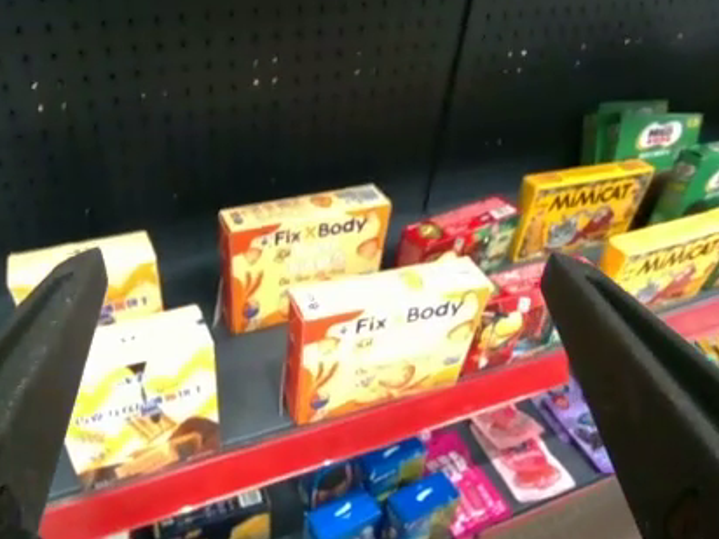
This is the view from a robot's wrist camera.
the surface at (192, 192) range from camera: 654 mm
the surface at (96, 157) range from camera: 573 mm
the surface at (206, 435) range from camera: 447 mm
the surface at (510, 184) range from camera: 897 mm
